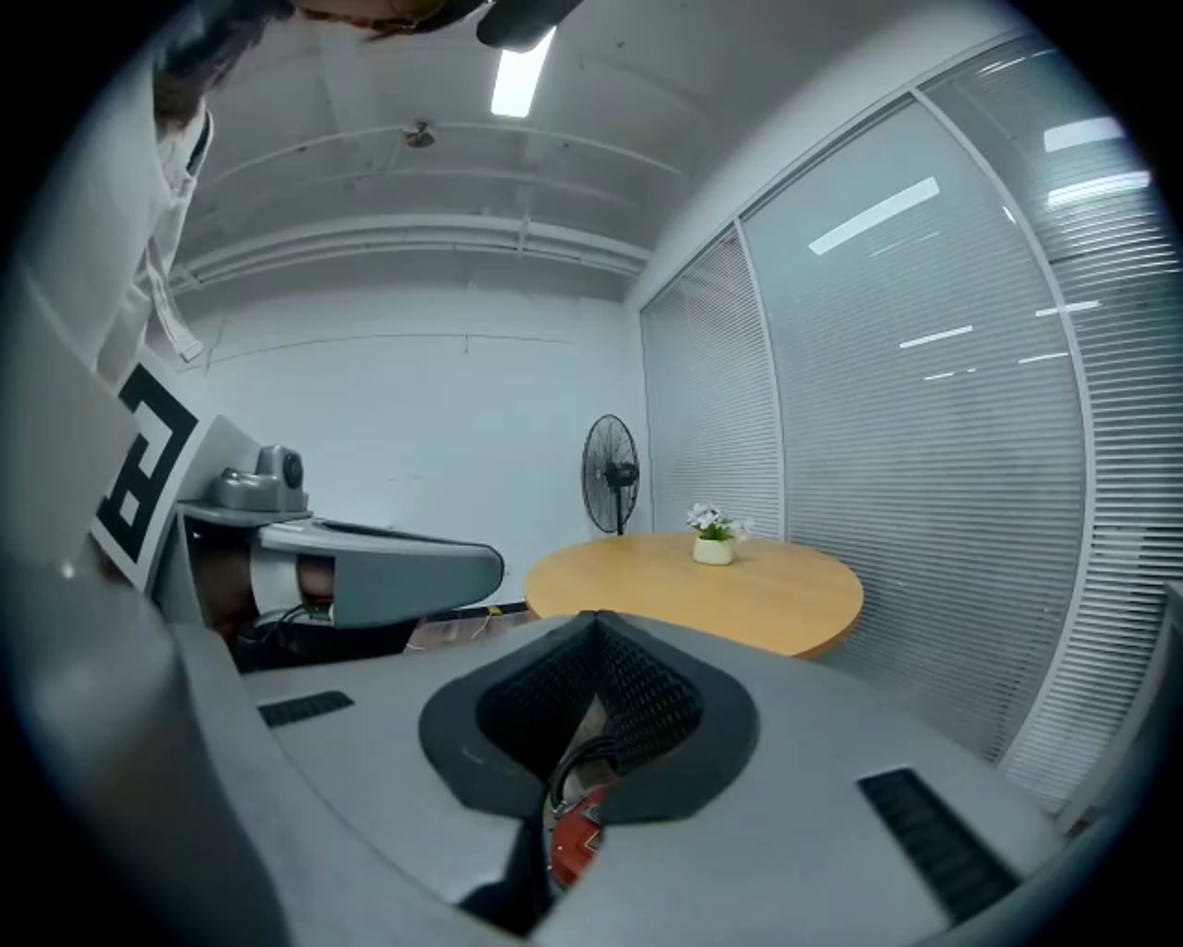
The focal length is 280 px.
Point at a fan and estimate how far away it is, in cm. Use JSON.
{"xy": [610, 452], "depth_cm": 191.6}
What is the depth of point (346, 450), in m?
1.648
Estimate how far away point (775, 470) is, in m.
1.118
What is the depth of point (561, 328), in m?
2.155
